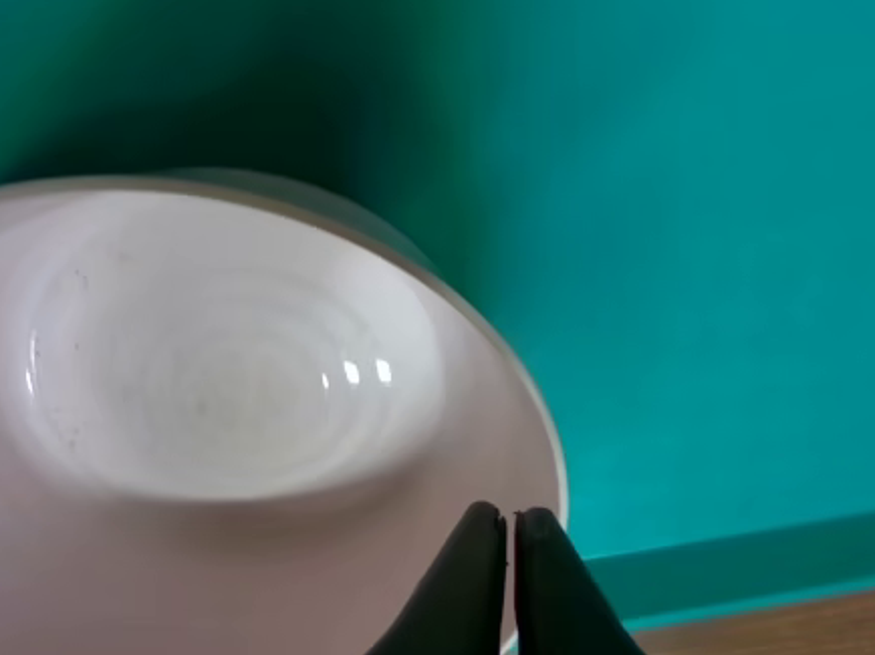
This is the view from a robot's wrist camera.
Question: How far does the teal tray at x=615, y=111 sit from the gripper fingertips?
Answer: 8.0 centimetres

